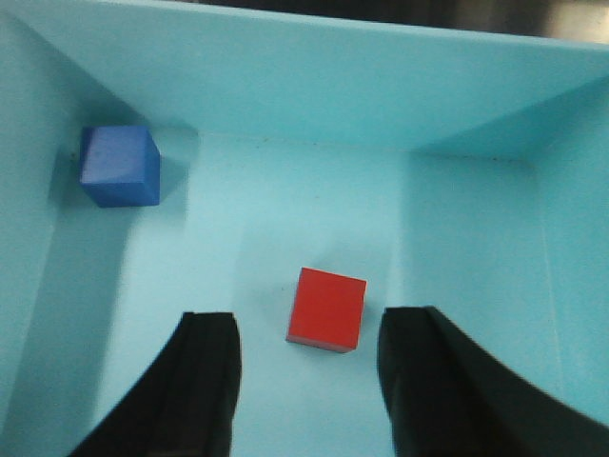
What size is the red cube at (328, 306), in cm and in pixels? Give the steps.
True size ≈ 3.9 cm
Opposite edges: (320, 347), (336, 274)
Size in the image = √((336 - 320)² + (347 - 274)²) = 75 px
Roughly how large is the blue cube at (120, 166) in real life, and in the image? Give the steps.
True size ≈ 4.8 cm
Opposite edges: (120, 126), (120, 206)
Size in the image = 206 - 126 = 80 px
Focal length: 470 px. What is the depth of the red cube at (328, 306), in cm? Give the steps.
Distance from the camera = focal length × true size / size in the image = 470 × 3.9 / 75 = 24.4 cm
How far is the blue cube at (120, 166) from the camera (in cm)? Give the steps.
Distance from the camera = focal length × true size / size in the image = 470 × 4.8 / 80 = 28.2 cm
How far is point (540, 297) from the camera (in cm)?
28.9
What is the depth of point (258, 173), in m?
0.304
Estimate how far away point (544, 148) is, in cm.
30.5
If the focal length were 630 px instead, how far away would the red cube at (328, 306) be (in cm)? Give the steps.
Distance from the camera = focal length × true size / size in the image = 630 × 3.9 / 75 = 32.8 cm
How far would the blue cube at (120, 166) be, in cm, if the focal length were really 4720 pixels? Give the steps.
Distance from the camera = focal length × true size / size in the image = 4720 × 4.8 / 80 = 283.2 cm
